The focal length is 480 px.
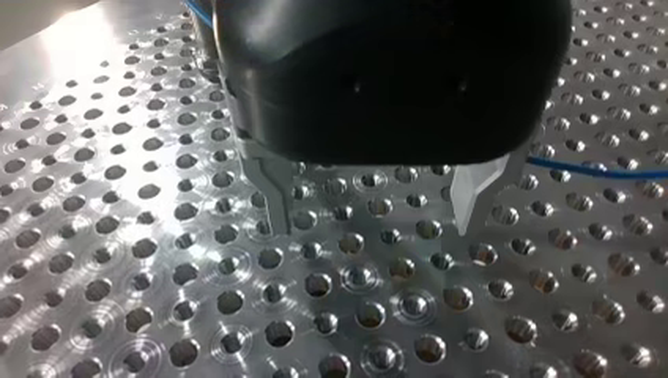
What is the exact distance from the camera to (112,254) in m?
0.169

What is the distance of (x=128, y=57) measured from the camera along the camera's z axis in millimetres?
253

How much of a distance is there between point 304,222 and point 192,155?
0.203 ft

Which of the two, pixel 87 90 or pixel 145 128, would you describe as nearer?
pixel 145 128

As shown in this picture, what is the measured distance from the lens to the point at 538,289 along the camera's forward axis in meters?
0.153

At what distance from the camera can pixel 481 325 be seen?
14.5 centimetres

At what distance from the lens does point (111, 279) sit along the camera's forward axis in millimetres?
162

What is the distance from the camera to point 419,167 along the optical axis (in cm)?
18.9

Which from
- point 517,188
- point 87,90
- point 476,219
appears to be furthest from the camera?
point 87,90

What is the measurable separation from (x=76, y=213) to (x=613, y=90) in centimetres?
23.3

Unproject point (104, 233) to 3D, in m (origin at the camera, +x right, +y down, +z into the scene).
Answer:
(-0.086, 0.011, 0.175)

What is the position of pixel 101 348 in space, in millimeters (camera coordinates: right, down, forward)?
(-72, 44, 145)

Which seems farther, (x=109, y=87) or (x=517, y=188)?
(x=109, y=87)

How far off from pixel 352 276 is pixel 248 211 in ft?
0.159

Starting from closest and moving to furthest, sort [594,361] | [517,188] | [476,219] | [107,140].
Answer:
[594,361]
[476,219]
[517,188]
[107,140]

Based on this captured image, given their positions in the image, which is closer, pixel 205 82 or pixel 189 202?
pixel 189 202

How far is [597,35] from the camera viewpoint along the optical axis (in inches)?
9.79

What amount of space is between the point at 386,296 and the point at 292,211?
0.049 m

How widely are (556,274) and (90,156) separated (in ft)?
0.612

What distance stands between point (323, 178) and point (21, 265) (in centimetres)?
11.1

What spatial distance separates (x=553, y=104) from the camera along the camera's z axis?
212 mm

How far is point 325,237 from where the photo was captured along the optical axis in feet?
0.557

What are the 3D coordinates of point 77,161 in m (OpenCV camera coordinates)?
(-0.109, -0.018, 0.201)
